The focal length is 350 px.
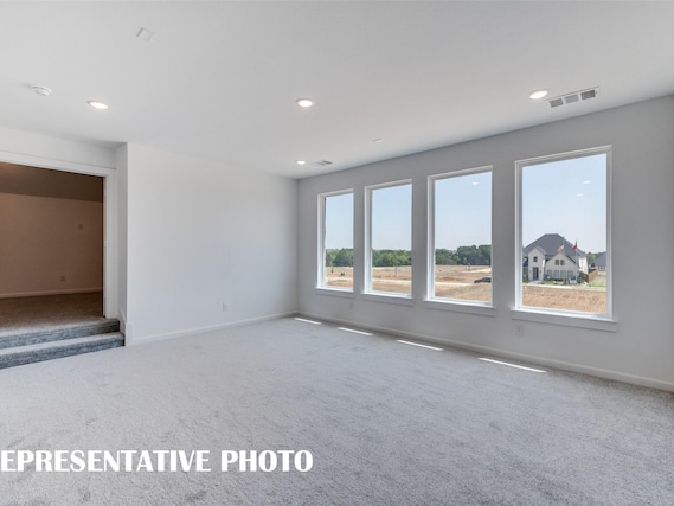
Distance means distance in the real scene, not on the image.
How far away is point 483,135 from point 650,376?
2979 mm

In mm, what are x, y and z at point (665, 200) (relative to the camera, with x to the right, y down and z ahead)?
(2975, -473, 3196)

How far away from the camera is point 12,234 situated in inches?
282

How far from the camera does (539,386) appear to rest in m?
3.25

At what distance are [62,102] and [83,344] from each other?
2775 millimetres

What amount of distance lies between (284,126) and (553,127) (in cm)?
295

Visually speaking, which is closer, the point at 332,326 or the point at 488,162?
the point at 488,162

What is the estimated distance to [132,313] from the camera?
14.9ft

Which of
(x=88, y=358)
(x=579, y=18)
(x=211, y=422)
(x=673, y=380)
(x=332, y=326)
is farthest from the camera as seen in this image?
(x=332, y=326)

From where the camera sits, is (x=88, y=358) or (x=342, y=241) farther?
(x=342, y=241)

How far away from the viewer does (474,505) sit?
1745 millimetres

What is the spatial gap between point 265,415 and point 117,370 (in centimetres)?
202

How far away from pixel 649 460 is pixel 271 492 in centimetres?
227

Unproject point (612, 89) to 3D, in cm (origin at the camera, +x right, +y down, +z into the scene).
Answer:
(239, -142, 305)

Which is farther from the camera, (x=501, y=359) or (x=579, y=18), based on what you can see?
(x=501, y=359)

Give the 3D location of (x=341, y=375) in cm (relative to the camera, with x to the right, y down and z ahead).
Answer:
(5, 125, 354)

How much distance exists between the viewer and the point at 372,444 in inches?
89.2

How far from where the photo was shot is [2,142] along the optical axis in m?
3.97

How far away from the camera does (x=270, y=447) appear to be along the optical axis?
7.28 ft

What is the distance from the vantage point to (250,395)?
9.92 ft

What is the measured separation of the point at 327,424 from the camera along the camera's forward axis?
2.52m

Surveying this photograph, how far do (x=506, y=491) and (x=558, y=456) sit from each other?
1.85 ft

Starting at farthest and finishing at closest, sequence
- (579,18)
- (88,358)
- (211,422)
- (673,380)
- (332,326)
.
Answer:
(332,326) → (88,358) → (673,380) → (211,422) → (579,18)
